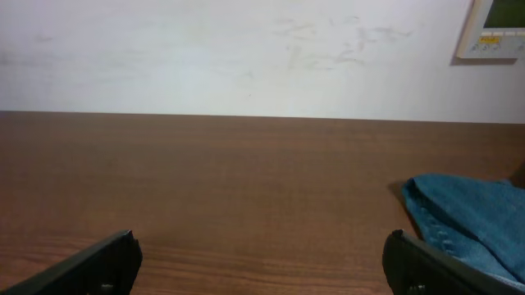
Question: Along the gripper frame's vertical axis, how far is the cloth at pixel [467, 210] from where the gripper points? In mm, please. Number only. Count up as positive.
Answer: -128

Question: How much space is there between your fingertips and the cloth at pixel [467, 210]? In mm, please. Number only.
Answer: 333

